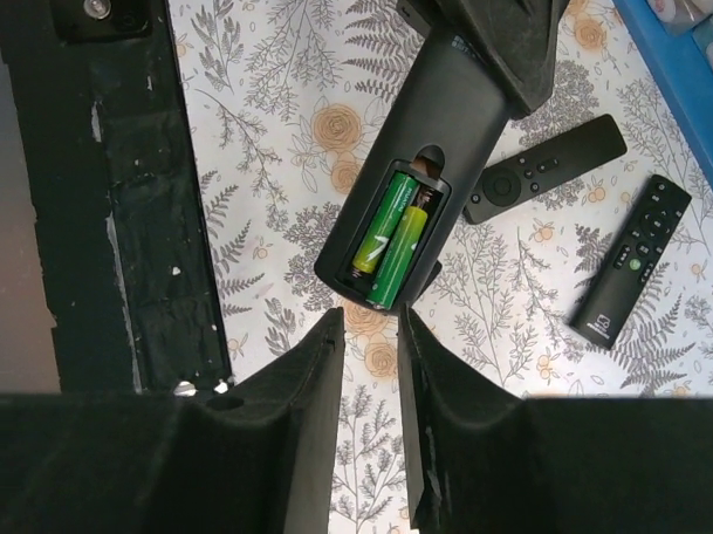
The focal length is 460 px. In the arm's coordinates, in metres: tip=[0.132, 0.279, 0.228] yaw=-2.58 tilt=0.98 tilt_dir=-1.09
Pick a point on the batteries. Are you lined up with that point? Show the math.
Batteries: pixel (392, 235)
Where the gripper would land if it went straight down: (360, 314)
Error right in the picture ≈ 0.012 m
Error up in the picture ≈ 0.032 m
Picture right, in the arm's axes = (cos(yaw), sin(yaw)) = (cos(-2.58), sin(-2.58)) = (-0.846, -0.533)
Picture up, in the arm's axes = (-sin(yaw), cos(yaw)) = (0.533, -0.846)
Move = error right * picture right + error up * picture up = 0.012 * (-0.846, -0.533) + 0.032 * (0.533, -0.846) = (0.007, -0.033) m
Target = tip + move = (0.132, 0.279) + (0.007, -0.033) = (0.139, 0.246) m
Length of the move = sqrt(0.007^2 + (-0.033)^2) = 0.034 m
Lined up (within 0.02 m)? 0.034 >= 0.02, so no
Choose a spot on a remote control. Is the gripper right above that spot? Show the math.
Remote control: pixel (436, 136)
Where the gripper would land if it went straight down: (360, 314)
Error right in the picture ≈ 0.028 m
Error up in the picture ≈ 0.071 m
Picture right, in the arm's axes = (cos(yaw), sin(yaw)) = (cos(-2.58), sin(-2.58)) = (-0.846, -0.533)
Picture up, in the arm's axes = (-sin(yaw), cos(yaw)) = (0.533, -0.846)
Move = error right * picture right + error up * picture up = 0.028 * (-0.846, -0.533) + 0.071 * (0.533, -0.846) = (0.014, -0.075) m
Target = tip + move = (0.132, 0.279) + (0.014, -0.075) = (0.146, 0.204) m
Length of the move = sqrt(0.014^2 + (-0.075)^2) = 0.076 m
Lined up (within 0.02 m)? 0.076 >= 0.02, so no
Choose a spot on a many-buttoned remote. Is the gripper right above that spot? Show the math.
Many-buttoned remote: pixel (631, 259)
Where the gripper would land if it went straight down: (360, 314)
Error right in the picture ≈ 0.233 m
Error up in the picture ≈ 0.041 m
Picture right, in the arm's axes = (cos(yaw), sin(yaw)) = (cos(-2.58), sin(-2.58)) = (-0.846, -0.533)
Picture up, in the arm's axes = (-sin(yaw), cos(yaw)) = (0.533, -0.846)
Move = error right * picture right + error up * picture up = 0.233 * (-0.846, -0.533) + 0.041 * (0.533, -0.846) = (-0.175, -0.159) m
Target = tip + move = (0.132, 0.279) + (-0.175, -0.159) = (-0.043, 0.120) m
Length of the move = sqrt((-0.175)^2 + (-0.159)^2) = 0.236 m
Lined up (within 0.02 m)? 0.236 >= 0.02, so no
